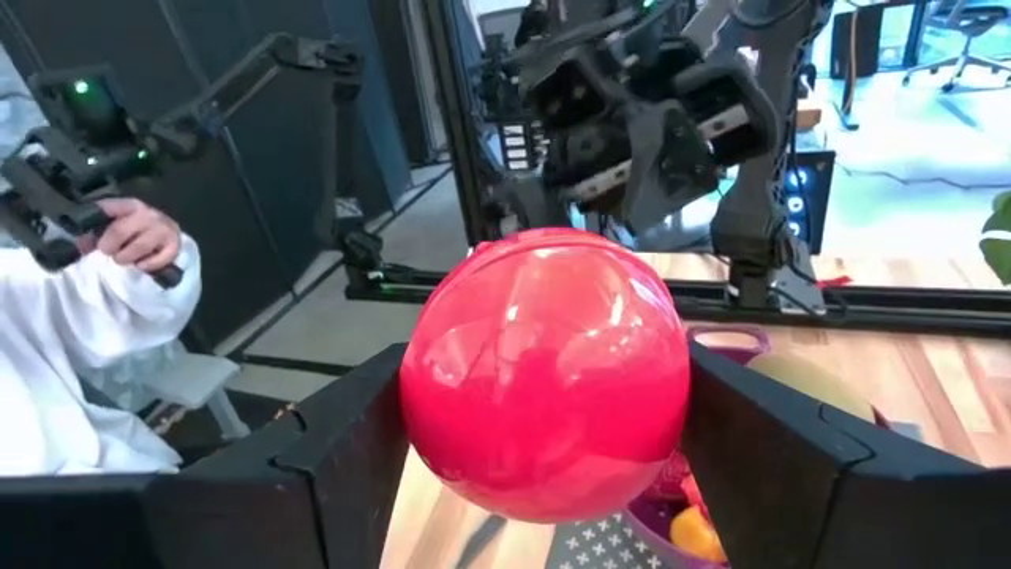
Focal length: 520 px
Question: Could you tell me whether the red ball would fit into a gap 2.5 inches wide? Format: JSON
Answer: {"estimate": true}

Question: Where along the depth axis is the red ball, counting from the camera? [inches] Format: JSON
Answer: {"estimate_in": 3.2}

